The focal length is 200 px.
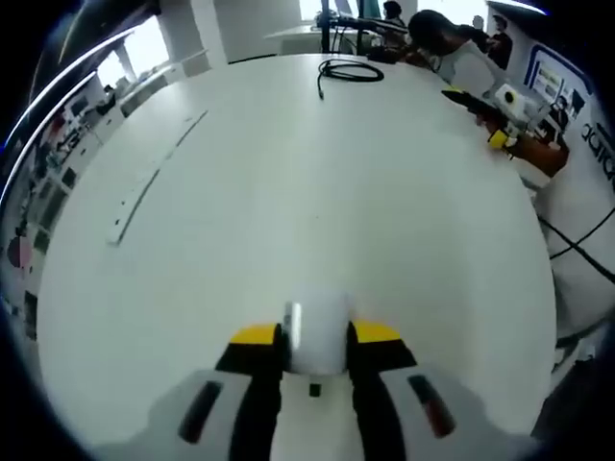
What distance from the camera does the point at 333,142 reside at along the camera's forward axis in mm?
229

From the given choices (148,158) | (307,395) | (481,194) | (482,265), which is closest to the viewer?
(307,395)

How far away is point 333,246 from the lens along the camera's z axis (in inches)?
6.47

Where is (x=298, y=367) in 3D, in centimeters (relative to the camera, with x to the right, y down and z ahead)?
(-0.7, 7.0, 8.5)

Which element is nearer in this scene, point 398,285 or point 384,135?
point 398,285

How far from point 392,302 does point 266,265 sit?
103 millimetres

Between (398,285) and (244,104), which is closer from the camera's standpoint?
(398,285)

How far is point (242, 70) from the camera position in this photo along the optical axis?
0.461 metres

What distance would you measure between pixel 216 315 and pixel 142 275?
0.360 feet

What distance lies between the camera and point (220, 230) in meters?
0.178

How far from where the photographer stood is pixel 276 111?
28.0 centimetres

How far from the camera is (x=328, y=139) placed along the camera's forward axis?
23.3 centimetres

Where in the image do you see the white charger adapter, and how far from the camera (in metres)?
[317, 331], 0.090 metres

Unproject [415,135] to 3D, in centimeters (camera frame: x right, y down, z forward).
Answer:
(14.6, -13.1, 23.6)

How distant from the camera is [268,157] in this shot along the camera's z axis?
0.223m

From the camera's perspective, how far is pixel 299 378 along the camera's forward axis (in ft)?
0.375

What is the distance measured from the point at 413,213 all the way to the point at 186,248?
0.726 ft

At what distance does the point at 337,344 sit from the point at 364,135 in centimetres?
23.6
